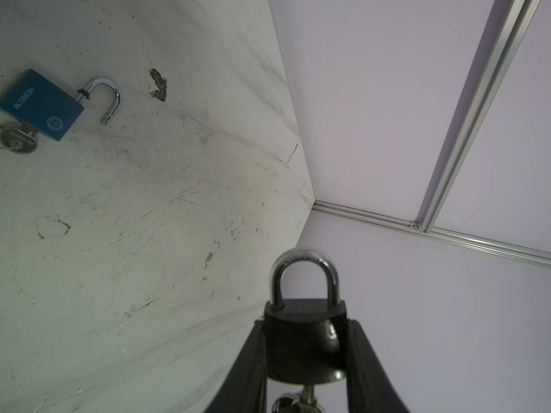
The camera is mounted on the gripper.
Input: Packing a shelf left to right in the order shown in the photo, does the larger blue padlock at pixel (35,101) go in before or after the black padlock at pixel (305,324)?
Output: Before
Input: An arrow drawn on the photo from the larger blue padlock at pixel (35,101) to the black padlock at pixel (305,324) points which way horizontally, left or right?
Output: Right
